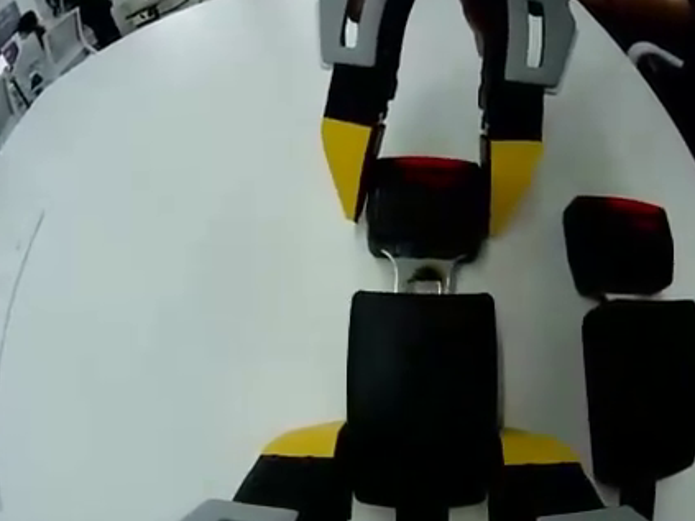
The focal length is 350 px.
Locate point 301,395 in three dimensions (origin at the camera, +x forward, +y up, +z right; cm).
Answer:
(13.1, -5.3, -2.0)

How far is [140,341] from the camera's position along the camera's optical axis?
0.151m

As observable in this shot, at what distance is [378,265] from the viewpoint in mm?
151

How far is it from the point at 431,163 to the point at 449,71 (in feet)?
0.420

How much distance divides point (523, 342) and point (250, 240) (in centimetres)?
13.3

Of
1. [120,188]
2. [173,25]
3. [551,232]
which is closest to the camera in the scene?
[551,232]

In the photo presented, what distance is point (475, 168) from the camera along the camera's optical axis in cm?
13.8

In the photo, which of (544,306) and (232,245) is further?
(232,245)

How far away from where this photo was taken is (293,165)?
0.618ft

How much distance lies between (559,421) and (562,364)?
2.4 cm

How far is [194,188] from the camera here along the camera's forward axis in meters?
0.193

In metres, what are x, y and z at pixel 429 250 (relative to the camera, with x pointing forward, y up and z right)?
(0.140, 0.004, 0.034)

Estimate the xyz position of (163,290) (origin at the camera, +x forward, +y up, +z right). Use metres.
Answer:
(0.162, -0.015, -0.096)

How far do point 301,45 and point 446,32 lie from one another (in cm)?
13.1

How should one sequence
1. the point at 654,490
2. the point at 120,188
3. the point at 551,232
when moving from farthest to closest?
the point at 120,188 → the point at 551,232 → the point at 654,490

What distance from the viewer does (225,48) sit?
299mm

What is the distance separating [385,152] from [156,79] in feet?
0.957

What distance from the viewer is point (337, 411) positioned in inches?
4.96

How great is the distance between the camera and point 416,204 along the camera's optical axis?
0.139m

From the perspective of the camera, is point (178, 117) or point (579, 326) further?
point (178, 117)

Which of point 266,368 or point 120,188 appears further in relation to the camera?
point 120,188

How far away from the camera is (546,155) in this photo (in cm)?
16.9

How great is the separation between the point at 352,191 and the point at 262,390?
0.091 meters
